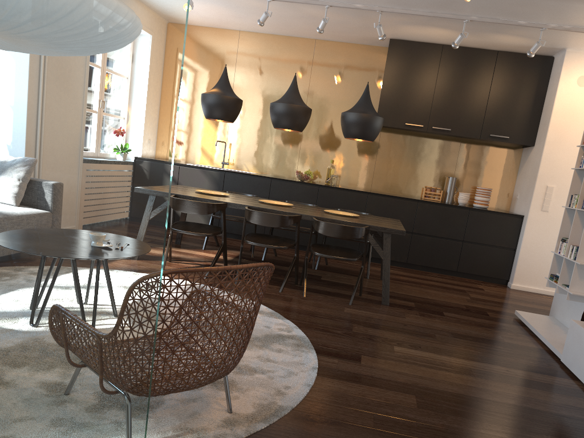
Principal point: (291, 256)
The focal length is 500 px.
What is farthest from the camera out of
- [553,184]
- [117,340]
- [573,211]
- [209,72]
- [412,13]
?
[209,72]

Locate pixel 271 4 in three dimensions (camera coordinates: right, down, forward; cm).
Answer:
(-22, -281, 560)

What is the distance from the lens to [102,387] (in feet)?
3.30

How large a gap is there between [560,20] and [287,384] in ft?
14.7

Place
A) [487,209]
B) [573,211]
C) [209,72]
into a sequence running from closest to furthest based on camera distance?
[573,211]
[487,209]
[209,72]

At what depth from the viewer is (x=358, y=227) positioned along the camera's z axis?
4.16m

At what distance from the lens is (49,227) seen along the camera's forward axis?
3.18 feet

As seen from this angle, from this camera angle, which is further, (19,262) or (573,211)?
(573,211)

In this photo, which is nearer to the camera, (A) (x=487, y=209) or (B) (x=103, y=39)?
(B) (x=103, y=39)

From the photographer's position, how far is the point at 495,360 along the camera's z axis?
343cm

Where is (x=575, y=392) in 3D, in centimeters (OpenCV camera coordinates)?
(172, 82, 306)

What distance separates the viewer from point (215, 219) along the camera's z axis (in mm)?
6750

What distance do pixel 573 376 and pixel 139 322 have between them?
327 centimetres

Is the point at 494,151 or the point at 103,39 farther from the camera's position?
the point at 494,151

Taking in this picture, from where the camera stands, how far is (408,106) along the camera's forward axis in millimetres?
6349

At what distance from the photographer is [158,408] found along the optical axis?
2.14 meters

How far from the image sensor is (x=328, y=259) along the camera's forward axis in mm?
6268

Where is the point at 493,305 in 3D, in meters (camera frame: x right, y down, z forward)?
(2.01, 0.49, 5.05)

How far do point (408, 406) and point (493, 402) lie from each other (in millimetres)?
541

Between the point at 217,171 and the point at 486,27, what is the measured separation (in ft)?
11.7

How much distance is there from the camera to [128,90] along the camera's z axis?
0.90m

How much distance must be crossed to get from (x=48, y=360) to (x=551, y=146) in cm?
611

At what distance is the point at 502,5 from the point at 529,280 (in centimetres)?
312
